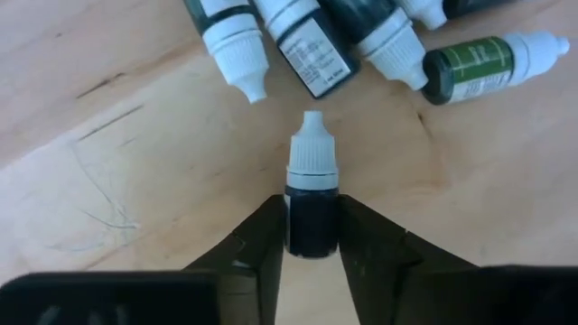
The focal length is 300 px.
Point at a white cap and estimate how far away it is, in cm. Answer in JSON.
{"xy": [312, 168], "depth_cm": 9.5}
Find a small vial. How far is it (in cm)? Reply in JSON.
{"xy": [482, 66], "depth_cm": 9.2}
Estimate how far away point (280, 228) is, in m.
0.078
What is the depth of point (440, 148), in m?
0.113
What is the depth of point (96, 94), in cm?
10.0
